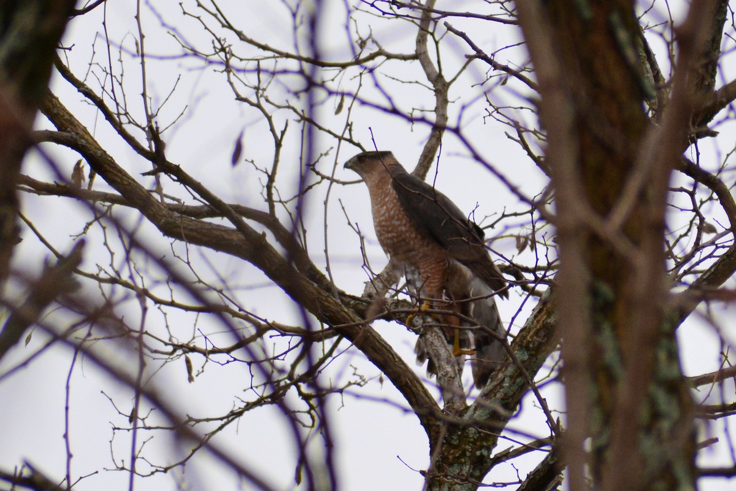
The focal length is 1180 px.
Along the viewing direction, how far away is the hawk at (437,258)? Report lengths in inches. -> 74.8in
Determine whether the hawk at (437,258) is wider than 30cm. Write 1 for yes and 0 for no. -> 0
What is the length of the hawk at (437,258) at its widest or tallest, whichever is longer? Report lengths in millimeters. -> 390mm
